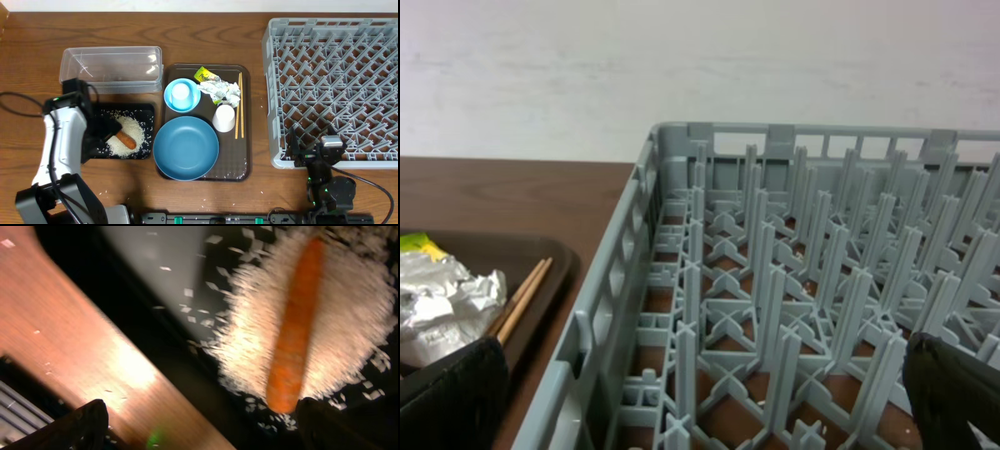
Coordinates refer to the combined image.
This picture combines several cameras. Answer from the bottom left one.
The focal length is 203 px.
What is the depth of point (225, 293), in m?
0.148
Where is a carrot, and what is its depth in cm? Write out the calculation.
Pixel: (295, 332)
Opposite edges: (282, 321), (312, 327)
Span in the image = √((312 - 282)² + (327 - 321)²) = 31 px
Real span ≈ 1.9 cm
Depth = focal length · real span / span in the image = 203 · 1.9 / 31 = 12.4 cm
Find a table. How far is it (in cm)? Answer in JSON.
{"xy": [81, 332], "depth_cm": 18.2}
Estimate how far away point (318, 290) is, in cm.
12.4
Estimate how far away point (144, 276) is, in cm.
15.1
